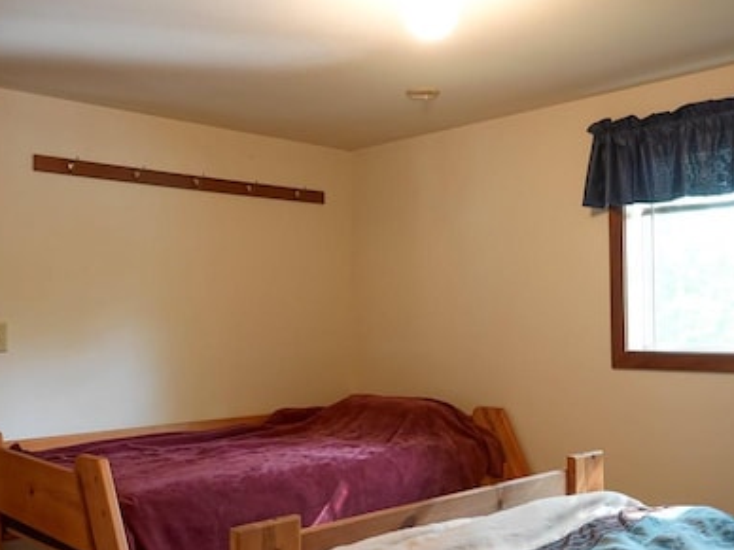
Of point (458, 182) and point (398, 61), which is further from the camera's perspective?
point (458, 182)

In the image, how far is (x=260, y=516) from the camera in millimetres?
2657

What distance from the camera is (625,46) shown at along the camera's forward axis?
271cm

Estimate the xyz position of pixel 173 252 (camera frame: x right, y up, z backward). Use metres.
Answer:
(-0.92, 0.10, -3.69)

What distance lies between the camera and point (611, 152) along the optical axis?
3.19m

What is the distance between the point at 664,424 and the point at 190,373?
2.17 m

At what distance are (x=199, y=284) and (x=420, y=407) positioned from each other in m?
1.23

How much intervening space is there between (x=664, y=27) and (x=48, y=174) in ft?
8.19

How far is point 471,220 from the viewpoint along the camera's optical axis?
380cm

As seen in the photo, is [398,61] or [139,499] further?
[398,61]

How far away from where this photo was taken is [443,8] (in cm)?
228

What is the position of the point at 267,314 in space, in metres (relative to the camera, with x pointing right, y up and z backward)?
(-0.52, -0.21, -4.05)

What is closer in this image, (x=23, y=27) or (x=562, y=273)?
(x=23, y=27)

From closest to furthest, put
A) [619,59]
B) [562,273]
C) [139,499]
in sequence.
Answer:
[139,499], [619,59], [562,273]

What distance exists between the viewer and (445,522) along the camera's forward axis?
1.93 meters

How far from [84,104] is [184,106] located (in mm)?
426

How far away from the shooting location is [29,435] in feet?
10.5

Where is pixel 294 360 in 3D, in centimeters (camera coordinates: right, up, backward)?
(-39, -46, -414)

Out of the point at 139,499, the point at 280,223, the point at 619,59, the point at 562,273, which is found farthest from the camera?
the point at 280,223

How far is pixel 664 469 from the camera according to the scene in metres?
3.02

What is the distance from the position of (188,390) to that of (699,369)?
230 centimetres

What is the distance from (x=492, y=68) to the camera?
9.75 feet

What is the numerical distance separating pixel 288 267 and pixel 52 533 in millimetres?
1939
